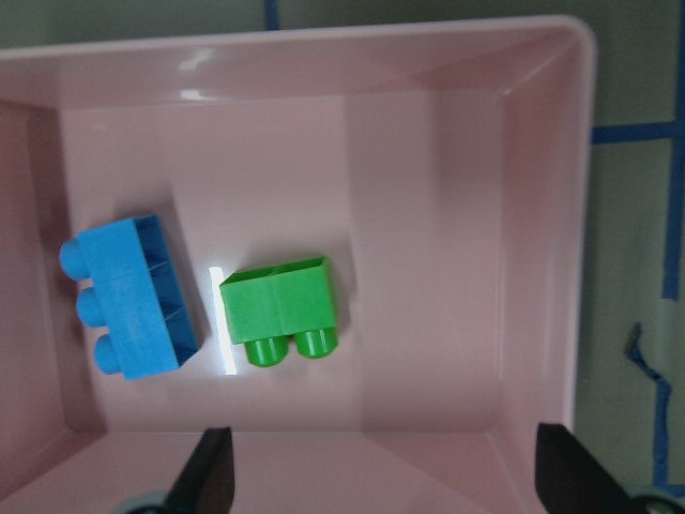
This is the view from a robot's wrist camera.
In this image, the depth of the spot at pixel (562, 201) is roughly 0.229 m.
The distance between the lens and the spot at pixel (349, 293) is 0.316 m.
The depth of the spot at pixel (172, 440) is 0.338 m.
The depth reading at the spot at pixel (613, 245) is 0.305 m.
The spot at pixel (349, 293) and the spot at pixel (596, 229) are 0.157 m apart.
